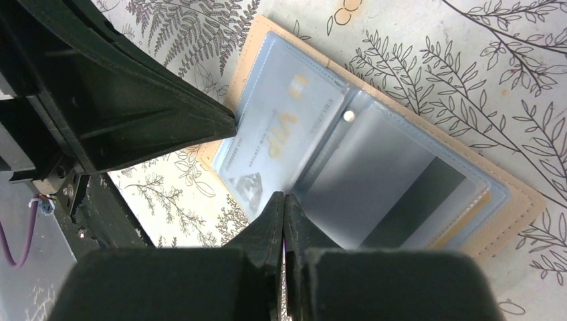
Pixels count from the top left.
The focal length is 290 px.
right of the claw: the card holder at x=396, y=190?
yep
